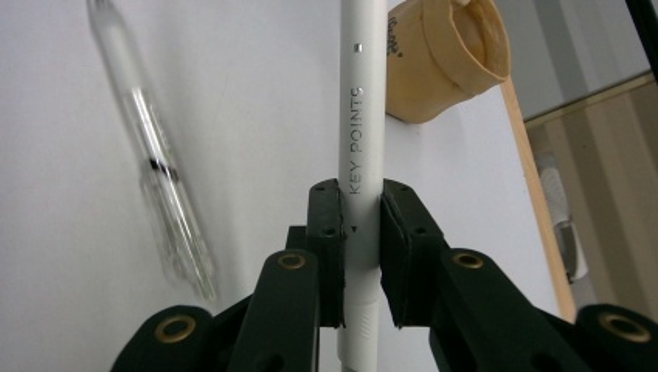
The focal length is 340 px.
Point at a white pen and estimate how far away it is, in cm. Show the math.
Location: (360, 117)
Opposite edges: (338, 185), (382, 186)
Size in pixels = √((382 − 338)² + (186 − 185)²) = 44 px
Physical size ≈ 1.2 cm
Depth = focal length × physical size / size in pixels = 340 × 1.2 / 44 = 9.3 cm
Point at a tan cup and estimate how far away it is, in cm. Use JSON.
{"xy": [446, 64], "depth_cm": 19.7}
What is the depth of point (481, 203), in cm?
30.5
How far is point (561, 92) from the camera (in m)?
1.239
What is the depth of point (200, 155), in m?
0.162
